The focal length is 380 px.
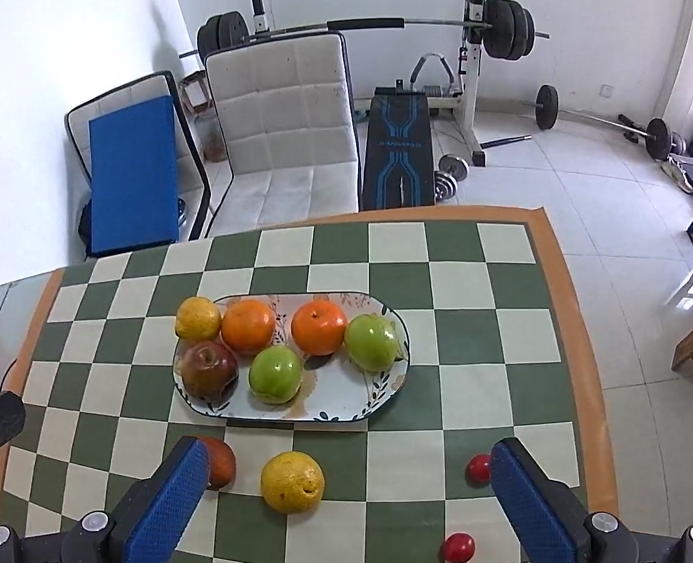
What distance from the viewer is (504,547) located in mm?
292

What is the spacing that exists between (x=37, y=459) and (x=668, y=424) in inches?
68.28

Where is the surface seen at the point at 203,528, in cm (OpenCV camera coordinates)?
(-15.7, 25.9, 32.9)

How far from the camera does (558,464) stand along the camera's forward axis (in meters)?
0.336

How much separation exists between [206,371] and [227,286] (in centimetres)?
17.0

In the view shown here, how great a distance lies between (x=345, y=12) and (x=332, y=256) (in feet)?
5.876

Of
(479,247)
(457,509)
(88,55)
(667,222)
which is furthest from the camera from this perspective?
(667,222)

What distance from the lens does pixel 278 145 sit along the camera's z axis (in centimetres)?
112.5

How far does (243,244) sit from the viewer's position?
568mm

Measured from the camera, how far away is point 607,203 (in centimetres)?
161.4

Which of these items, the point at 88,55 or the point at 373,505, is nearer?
the point at 373,505

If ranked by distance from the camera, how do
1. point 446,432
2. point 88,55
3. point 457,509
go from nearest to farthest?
point 457,509 < point 446,432 < point 88,55

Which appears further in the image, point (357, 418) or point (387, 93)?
point (387, 93)

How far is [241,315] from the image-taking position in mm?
420

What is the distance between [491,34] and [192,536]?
6.560ft

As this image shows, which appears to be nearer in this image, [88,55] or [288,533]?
[288,533]

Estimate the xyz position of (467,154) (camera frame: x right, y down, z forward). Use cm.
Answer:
(62.7, -68.2, 188.2)

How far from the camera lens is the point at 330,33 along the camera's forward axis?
0.884 metres

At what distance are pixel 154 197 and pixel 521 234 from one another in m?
0.938

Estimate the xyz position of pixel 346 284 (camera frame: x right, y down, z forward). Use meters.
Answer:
(0.000, 0.004, 0.503)

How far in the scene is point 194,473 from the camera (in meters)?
0.098

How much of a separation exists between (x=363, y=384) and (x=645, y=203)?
2.105 meters

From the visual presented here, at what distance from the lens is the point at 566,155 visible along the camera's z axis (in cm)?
186.2
